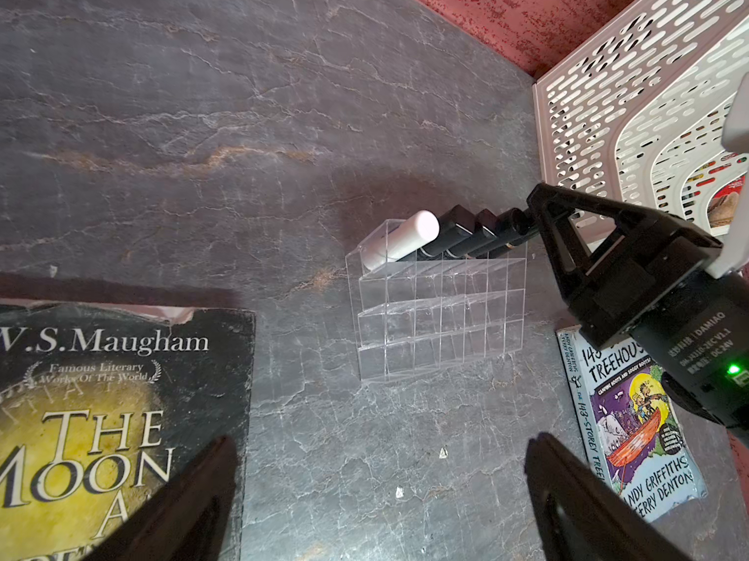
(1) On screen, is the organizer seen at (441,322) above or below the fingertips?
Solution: Above
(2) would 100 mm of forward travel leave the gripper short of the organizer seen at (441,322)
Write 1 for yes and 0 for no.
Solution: 1
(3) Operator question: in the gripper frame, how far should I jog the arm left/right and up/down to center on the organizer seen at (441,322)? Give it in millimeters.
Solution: Right 55 mm / down 97 mm
